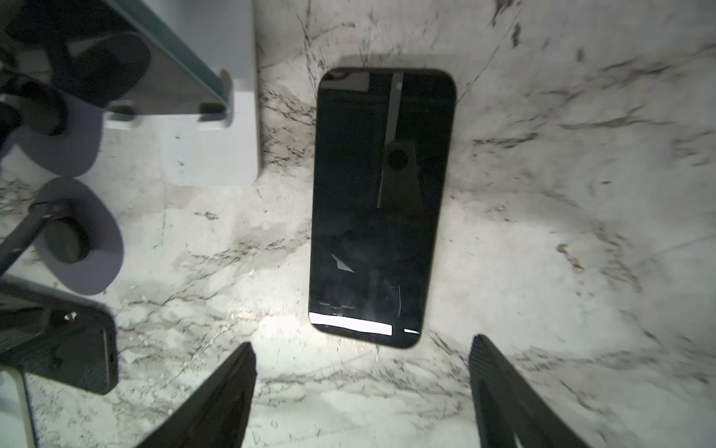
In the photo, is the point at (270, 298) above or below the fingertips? above
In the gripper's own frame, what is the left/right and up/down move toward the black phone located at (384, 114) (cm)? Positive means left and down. -2.1, -7.3
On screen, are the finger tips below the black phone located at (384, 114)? yes
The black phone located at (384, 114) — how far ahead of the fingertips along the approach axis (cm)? 7.7
